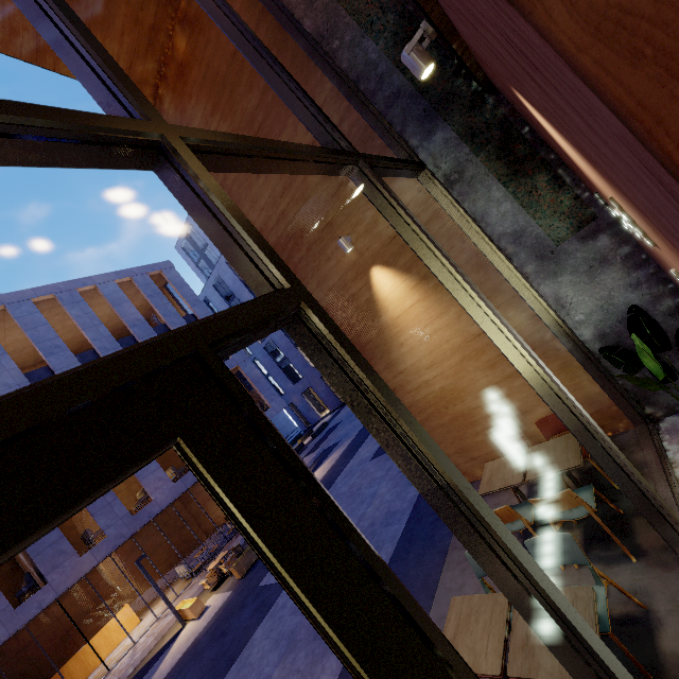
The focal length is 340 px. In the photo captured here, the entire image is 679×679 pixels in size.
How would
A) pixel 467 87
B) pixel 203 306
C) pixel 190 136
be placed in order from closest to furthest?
1. pixel 190 136
2. pixel 467 87
3. pixel 203 306

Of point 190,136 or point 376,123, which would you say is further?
point 376,123

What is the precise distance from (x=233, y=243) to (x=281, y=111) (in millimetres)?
5140

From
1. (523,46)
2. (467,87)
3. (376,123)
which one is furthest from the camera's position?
(376,123)

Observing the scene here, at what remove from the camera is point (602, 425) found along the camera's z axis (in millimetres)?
4812

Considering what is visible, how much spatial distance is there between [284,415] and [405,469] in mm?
54685

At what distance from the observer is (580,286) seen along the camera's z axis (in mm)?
4340

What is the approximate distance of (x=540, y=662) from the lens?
235cm

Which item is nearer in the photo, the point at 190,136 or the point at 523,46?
the point at 523,46

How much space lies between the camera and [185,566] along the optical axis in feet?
54.0

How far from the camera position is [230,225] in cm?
152

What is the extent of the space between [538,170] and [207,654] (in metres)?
12.9

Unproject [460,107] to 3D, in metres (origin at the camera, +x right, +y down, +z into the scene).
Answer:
(1.53, -2.93, 4.29)

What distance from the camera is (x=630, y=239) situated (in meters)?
3.93

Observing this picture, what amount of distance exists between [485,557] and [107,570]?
24.0 metres

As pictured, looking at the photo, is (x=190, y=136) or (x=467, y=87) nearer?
(x=190, y=136)

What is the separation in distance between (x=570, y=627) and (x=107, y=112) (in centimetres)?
312

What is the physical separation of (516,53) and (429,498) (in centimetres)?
184

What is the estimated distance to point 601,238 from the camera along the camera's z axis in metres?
4.06

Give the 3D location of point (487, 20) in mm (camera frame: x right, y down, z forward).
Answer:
(559, -1203, 1281)

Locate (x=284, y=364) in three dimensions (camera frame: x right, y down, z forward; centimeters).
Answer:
(-665, 304, 4134)

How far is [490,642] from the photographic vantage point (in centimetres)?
271

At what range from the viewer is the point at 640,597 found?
9.71 feet
